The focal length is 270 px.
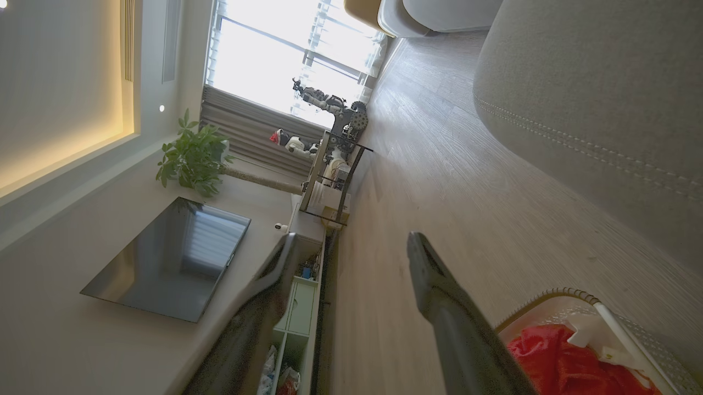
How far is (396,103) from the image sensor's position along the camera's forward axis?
7.523ft

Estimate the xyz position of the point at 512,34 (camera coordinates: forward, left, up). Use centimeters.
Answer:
(30.1, -18.2, 21.2)

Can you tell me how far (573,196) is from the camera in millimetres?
562

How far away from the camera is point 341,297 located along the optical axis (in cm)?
206.4

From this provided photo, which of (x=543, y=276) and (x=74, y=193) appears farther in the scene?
(x=74, y=193)

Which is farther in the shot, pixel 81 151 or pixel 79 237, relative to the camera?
pixel 81 151

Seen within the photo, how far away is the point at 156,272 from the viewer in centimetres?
205.7

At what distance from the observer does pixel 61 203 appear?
2273 millimetres

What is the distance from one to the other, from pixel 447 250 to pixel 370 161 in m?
1.79

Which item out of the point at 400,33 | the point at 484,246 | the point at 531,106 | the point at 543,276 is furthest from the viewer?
the point at 400,33

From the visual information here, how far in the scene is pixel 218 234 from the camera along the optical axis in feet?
8.49

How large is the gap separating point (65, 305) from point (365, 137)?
2.96 metres

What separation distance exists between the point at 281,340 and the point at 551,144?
1.78 metres

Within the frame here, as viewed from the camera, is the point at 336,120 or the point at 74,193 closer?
the point at 74,193

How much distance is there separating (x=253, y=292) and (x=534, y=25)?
0.36 m

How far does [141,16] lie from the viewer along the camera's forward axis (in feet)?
7.90

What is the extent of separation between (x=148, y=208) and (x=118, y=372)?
5.380ft

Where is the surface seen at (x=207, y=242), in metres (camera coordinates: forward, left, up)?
(2.460, 1.309, -0.195)

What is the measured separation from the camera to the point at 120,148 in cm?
287.3

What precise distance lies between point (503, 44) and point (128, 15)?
341.7cm

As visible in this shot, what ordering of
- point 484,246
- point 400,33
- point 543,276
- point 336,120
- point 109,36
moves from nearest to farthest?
point 543,276 → point 484,246 → point 400,33 → point 109,36 → point 336,120

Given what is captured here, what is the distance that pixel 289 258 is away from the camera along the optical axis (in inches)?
3.89

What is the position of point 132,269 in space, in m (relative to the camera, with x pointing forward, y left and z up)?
(2.014, 1.648, -0.359)
